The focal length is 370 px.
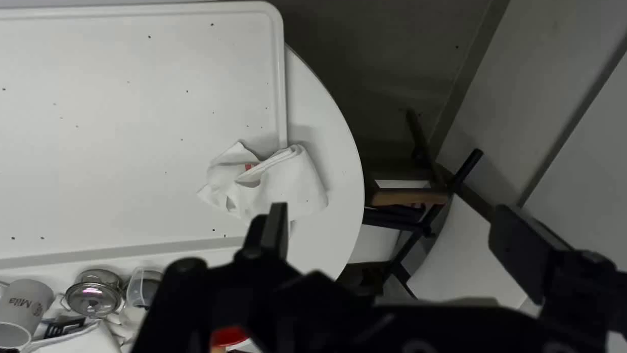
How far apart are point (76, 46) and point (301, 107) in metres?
0.322

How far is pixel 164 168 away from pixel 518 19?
120.1 cm

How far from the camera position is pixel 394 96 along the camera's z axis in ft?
4.767

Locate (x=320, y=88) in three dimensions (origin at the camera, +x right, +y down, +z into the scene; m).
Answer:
(0.011, -0.141, 0.593)

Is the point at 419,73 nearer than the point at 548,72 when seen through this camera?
No

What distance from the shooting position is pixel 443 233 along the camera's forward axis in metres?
1.186

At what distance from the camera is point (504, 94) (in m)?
1.231

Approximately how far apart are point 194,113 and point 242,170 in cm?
11.5

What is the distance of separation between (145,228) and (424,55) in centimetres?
113.8

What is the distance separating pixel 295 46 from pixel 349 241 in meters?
0.780

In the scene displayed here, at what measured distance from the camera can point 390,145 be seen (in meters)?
1.580

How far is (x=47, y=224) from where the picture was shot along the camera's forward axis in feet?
2.161

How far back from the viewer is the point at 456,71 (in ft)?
4.708

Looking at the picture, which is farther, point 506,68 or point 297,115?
point 506,68

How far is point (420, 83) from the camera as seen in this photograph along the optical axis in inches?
56.69

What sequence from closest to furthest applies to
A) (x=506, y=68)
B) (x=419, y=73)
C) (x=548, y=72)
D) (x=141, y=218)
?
(x=141, y=218), (x=548, y=72), (x=506, y=68), (x=419, y=73)

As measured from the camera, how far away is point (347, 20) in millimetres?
1262

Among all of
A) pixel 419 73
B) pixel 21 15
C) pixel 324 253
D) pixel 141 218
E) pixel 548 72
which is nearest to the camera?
pixel 21 15

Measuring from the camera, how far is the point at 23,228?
657 millimetres

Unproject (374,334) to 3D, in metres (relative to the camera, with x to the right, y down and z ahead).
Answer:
(0.013, 0.033, 0.078)

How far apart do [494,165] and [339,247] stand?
72.4 cm

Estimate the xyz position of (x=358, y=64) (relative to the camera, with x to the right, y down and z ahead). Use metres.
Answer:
(0.166, -0.411, 1.356)

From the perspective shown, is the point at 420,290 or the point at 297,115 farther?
the point at 420,290
